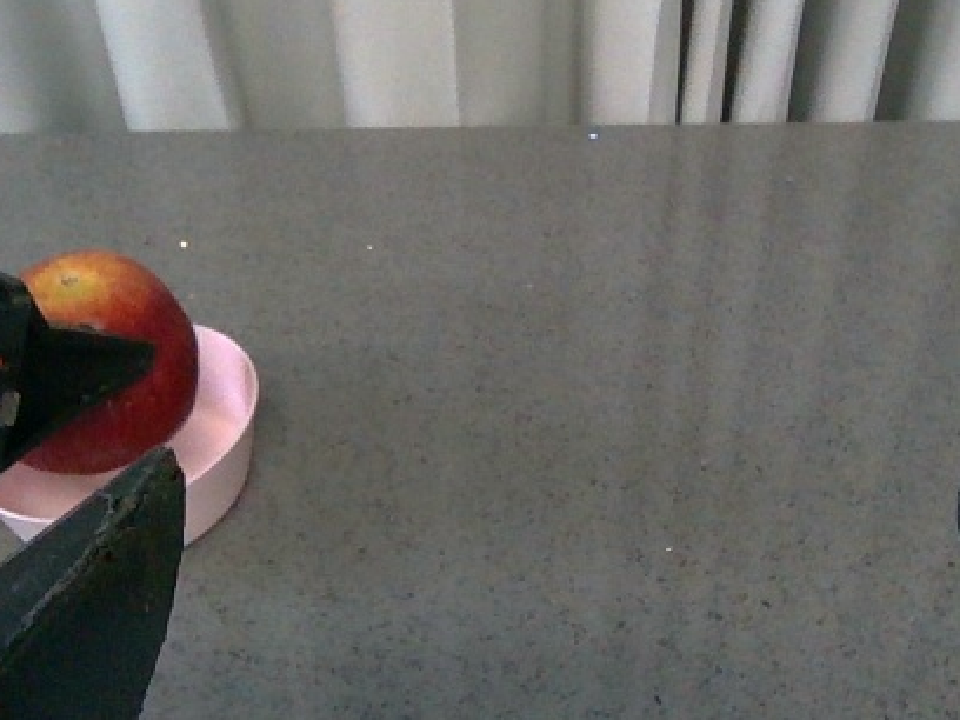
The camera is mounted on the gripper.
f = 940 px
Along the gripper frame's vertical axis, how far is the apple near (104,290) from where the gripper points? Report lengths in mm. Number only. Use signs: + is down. 118
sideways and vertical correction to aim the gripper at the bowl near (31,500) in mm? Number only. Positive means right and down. [-199, 206]
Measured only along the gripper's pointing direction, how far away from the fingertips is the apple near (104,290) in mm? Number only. 229
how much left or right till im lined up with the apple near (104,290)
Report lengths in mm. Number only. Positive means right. -158
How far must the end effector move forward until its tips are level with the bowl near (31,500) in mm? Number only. 207
